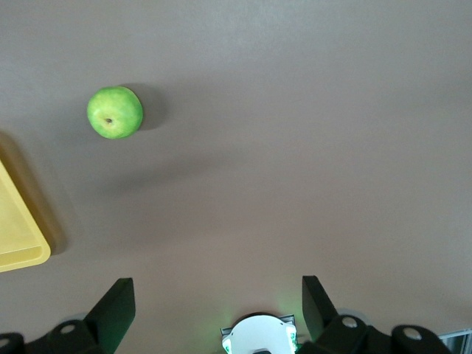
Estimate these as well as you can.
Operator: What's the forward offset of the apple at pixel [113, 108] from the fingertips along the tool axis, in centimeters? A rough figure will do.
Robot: 26 centimeters
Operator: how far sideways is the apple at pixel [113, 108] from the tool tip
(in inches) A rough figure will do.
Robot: Left 6 inches
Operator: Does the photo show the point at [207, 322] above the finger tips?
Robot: No
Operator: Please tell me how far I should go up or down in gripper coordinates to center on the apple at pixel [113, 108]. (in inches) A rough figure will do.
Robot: Up 5 inches
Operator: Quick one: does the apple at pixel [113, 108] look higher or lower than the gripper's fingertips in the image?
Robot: Higher
